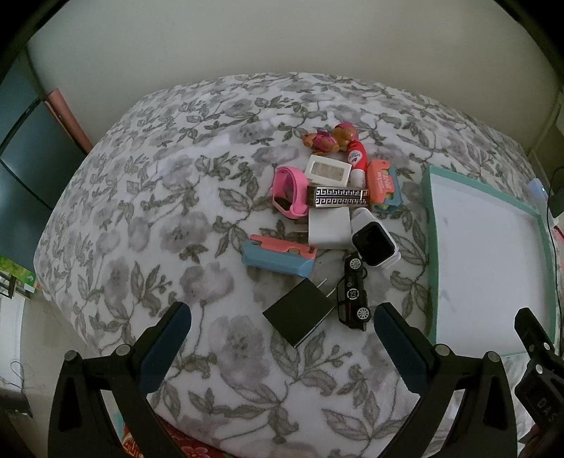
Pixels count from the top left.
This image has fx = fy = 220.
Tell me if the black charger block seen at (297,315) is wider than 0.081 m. no
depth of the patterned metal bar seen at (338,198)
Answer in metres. 0.209 m
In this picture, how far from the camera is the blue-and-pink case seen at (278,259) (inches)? 7.7 in
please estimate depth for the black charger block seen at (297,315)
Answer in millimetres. 174 mm
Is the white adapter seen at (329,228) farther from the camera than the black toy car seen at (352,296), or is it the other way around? the white adapter
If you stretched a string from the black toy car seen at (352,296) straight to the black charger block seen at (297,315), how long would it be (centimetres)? 4.9 cm
